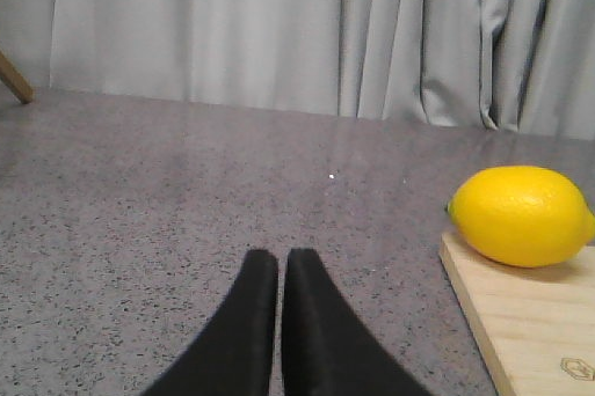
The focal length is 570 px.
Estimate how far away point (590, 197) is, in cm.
57.0
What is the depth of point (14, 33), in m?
0.71
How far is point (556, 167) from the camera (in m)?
0.64
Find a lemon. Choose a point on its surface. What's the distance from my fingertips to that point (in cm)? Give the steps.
Where the fingertips would meet: at (280, 289), depth ≈ 11.6 cm
Lemon: at (522, 214), depth ≈ 36.4 cm
Ahead = object depth - fingertip depth = 36.4 - 11.6 = 24.8 cm
Right of the fingertips ≈ 15.2 cm
Down from the fingertips ≈ 2.2 cm
Straight-line distance = √(ahead² + right² + down²) = √(24.8² + 15.2² + 2.2²) = 29.2 cm
